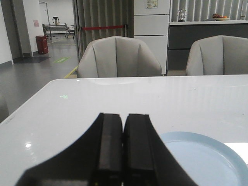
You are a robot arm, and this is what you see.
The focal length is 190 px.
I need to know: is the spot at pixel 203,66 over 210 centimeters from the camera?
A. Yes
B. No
B. No
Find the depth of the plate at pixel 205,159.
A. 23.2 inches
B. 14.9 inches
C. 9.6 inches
B. 14.9 inches
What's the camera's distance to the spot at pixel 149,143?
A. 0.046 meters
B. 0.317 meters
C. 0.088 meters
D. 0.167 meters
C. 0.088 meters
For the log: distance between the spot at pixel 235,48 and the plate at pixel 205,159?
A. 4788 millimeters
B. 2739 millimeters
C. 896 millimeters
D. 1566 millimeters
C. 896 millimeters
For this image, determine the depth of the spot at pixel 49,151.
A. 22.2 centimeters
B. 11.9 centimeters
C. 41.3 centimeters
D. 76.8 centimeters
C. 41.3 centimeters
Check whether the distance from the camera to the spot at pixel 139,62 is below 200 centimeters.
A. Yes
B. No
A. Yes
